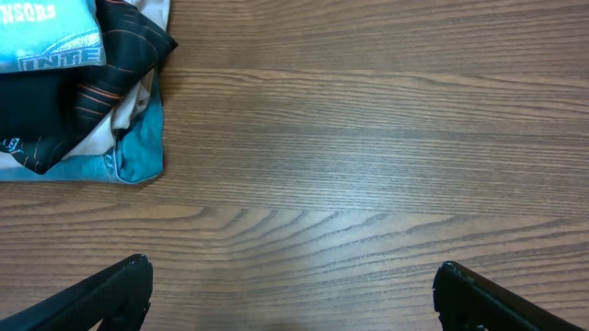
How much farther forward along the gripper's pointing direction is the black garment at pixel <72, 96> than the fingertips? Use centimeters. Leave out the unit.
16.0
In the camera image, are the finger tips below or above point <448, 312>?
above
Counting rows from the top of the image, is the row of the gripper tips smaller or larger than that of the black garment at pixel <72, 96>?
larger
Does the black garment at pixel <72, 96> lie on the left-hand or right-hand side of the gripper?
left
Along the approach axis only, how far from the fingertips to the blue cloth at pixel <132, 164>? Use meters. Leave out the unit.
0.186
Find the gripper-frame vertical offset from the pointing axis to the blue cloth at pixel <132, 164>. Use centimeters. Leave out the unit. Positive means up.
-5.2
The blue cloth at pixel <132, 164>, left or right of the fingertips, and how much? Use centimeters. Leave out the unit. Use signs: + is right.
-15.7
